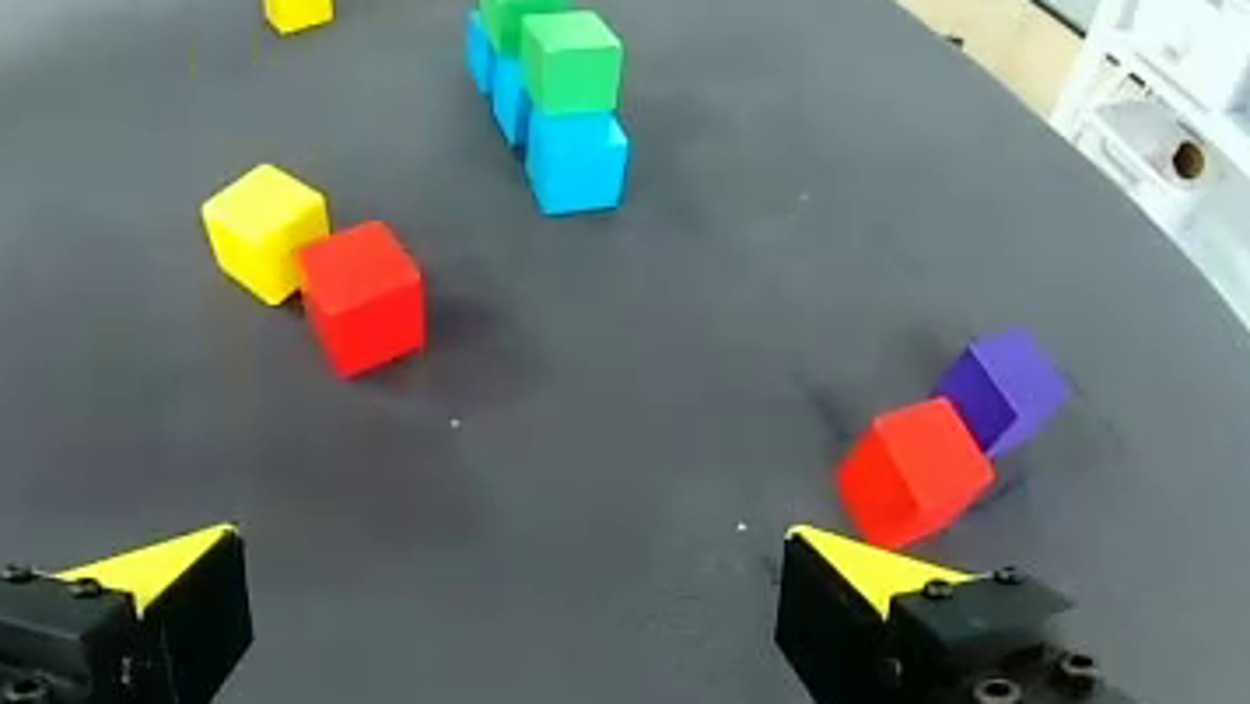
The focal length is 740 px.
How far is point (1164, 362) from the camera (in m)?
0.23
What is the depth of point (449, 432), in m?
0.21
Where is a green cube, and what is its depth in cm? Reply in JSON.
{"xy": [575, 57], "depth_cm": 25.0}
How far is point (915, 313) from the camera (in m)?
0.25
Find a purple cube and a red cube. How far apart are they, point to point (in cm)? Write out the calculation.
Purple cube: pixel (1003, 383), depth ≈ 19.4 cm
Red cube: pixel (358, 278), depth ≈ 20.6 cm
Offset across the image ≈ 19.6 cm
Depth offset = 20.6 − 19.4 = 1.2 cm
Distance = √(offset across the image² + depth offset²) = √(19.6² + 1.2²) = 19.6 cm
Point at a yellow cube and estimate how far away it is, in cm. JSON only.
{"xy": [264, 215], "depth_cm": 22.2}
